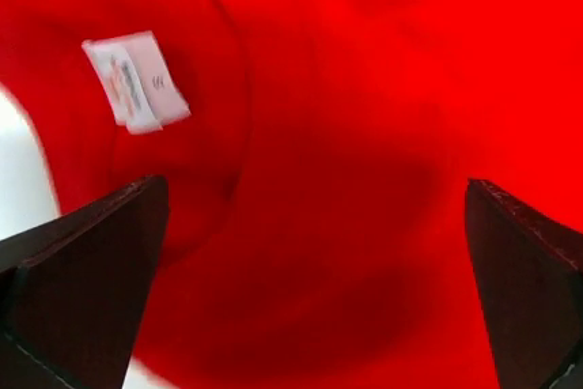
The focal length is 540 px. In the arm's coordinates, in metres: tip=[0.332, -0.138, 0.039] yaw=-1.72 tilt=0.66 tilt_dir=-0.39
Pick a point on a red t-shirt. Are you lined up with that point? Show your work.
Red t-shirt: pixel (479, 3)
Where the gripper would land if lowered straight down: (299, 157)
Error right in the image ~ 0.058 m
Error up in the image ~ 0.050 m
Image right, in the arm's axes = (cos(yaw), sin(yaw)) = (cos(-1.72), sin(-1.72)) = (-0.149, -0.989)
Image up, in the arm's axes = (-sin(yaw), cos(yaw)) = (0.989, -0.149)
Move = error right * image right + error up * image up = 0.058 * (-0.149, -0.989) + 0.050 * (0.989, -0.149) = (0.041, -0.065) m
Target = tip + move = (0.332, -0.138) + (0.041, -0.065) = (0.373, -0.203) m
Distance to move = sqrt(0.041**2 + (-0.065)**2) = 0.077 m
Lined up (within 0.02 m)? 0.077 >= 0.02, so no
